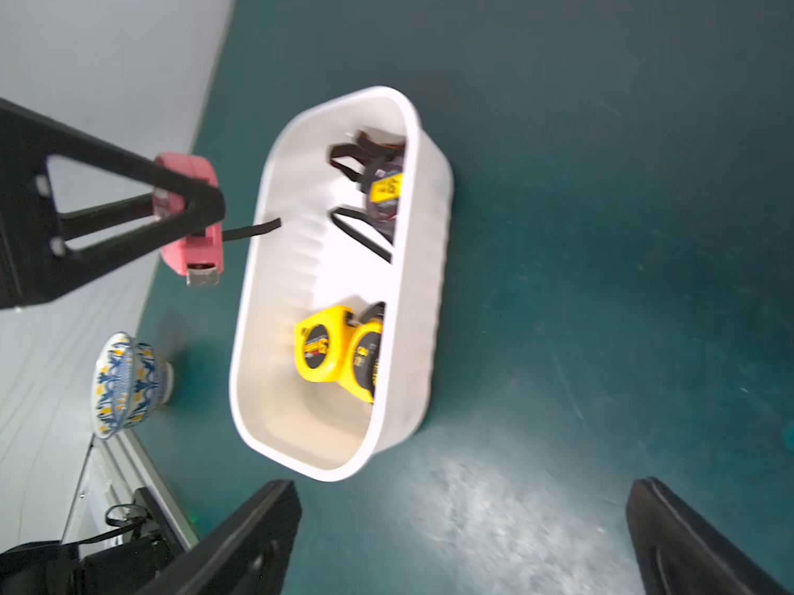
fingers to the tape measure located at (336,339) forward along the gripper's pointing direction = 18.3 cm.
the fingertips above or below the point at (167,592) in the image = Above.
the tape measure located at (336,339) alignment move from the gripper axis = 9.8 cm left, 6.4 cm down.
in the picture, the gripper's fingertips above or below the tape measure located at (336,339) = Below.
